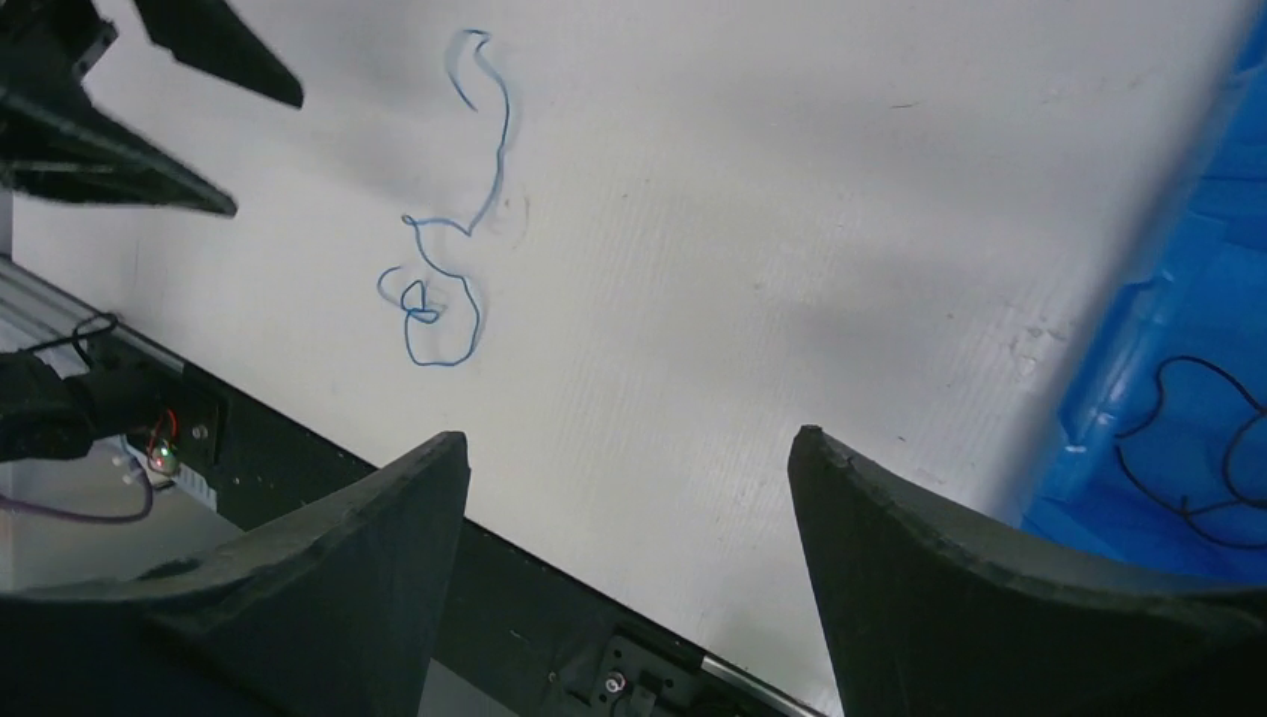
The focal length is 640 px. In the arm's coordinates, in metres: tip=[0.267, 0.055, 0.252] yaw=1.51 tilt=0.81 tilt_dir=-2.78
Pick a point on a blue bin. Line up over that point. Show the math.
Blue bin: at (1149, 499)
Spot straight below the gripper: (793, 330)
Gap right in the picture: about 0.173 m
Gap up in the picture: about -0.074 m
Picture right, in the arm's axes = (cos(yaw), sin(yaw)) = (cos(1.51), sin(1.51)) = (0.061, 0.998)
Picture up, in the arm's axes = (-sin(yaw), cos(yaw)) = (-0.998, 0.061)
Move = gap right * picture right + gap up * picture up = 0.173 * (0.061, 0.998) + (-0.074) * (-0.998, 0.061) = (0.084, 0.168) m
Goal = tip + move = (0.267, 0.055) + (0.084, 0.168) = (0.351, 0.223) m
Distance to move = sqrt(0.084^2 + 0.168^2) = 0.188 m
Lined up before moving (within 0.02 m)? 0.188 >= 0.02, so no
